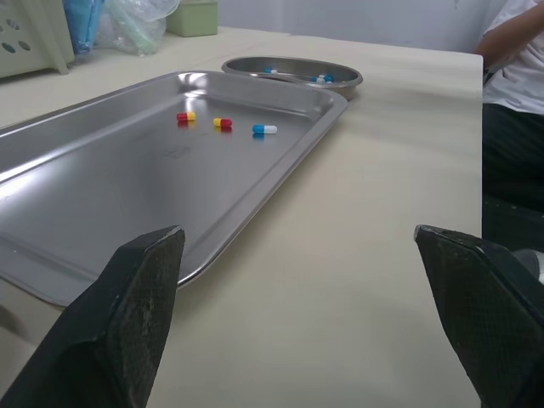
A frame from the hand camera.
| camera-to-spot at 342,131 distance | 12.5 inches. |
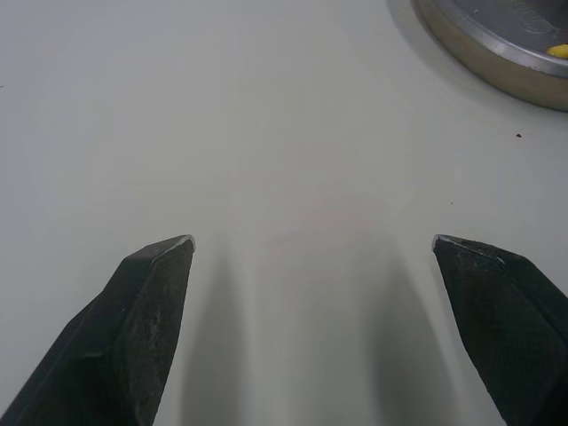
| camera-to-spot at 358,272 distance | 4.7 inches. |
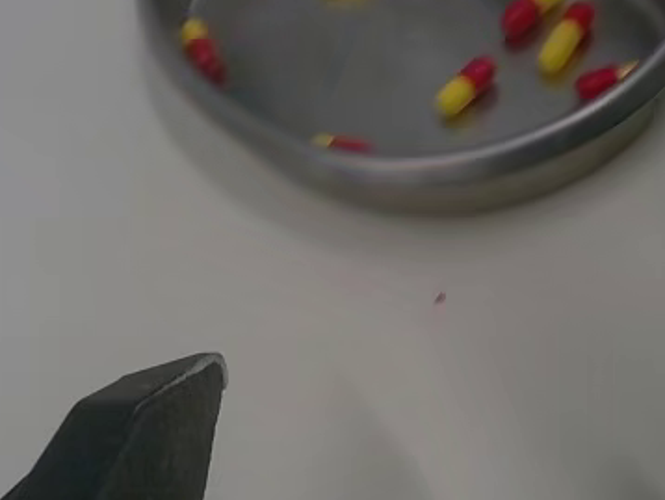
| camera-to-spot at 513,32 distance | 7.8 inches. |
